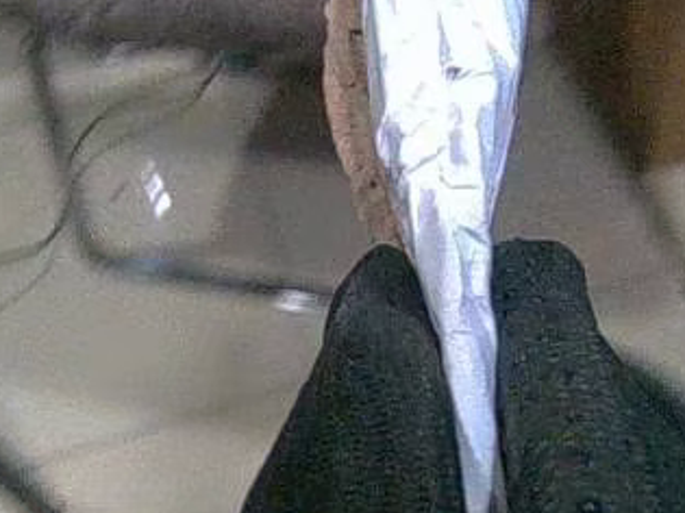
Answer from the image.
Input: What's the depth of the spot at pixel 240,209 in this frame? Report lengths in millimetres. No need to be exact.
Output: 1082mm
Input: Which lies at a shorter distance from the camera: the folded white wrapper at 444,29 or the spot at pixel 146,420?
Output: the folded white wrapper at 444,29
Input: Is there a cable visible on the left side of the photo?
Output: Yes, a thin dark one.
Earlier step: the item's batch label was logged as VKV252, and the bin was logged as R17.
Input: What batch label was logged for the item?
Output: VKV252
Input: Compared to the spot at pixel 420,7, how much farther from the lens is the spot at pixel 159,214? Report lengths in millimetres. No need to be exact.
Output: 992mm
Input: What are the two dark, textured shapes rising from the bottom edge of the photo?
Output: The gripper's fingers
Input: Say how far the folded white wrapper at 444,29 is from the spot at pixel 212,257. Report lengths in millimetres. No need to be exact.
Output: 954mm
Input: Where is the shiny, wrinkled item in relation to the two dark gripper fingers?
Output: The shiny, wrinkled item is between the two dark gripper fingers.
